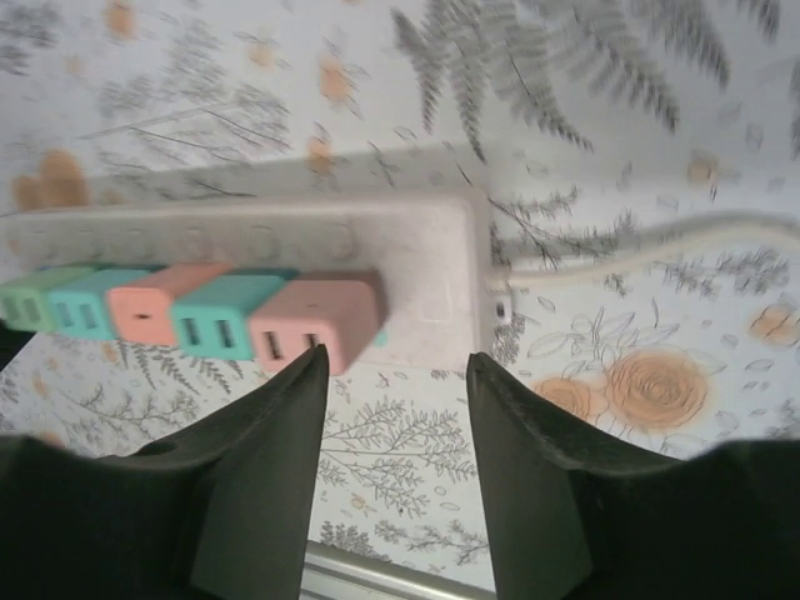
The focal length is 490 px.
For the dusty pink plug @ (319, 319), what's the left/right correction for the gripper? 2.8 centimetres to the left
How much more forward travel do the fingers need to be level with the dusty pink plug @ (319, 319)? 2.6 centimetres
